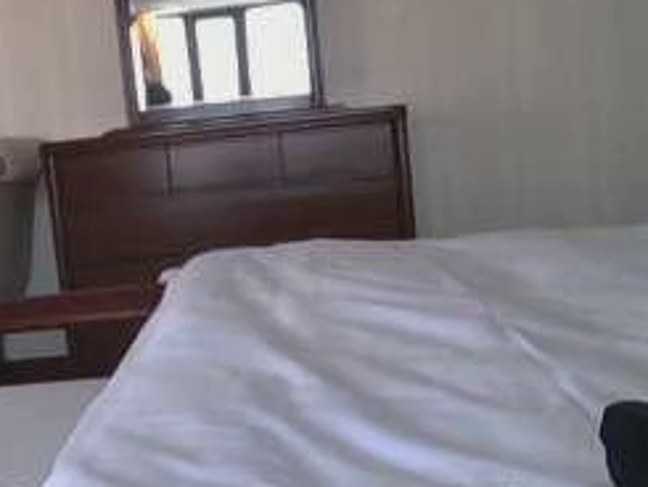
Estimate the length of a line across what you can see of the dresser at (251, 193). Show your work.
Real size ≈ 115.2 cm
Endpoints: (51, 213), (409, 178)
Size in pixels = √((409 - 51)² + (213 - 178)²) = 360 px
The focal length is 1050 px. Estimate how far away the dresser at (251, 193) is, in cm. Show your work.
Depth = focal length × real size / size in pixels = 1050 × 115.2 / 360 = 336.0 cm
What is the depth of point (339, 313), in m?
1.168
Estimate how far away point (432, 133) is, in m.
3.746
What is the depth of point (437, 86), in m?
3.724
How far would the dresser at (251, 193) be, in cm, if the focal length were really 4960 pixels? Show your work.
Depth = focal length × real size / size in pixels = 4960 × 115.2 / 360 = 1587.2 cm
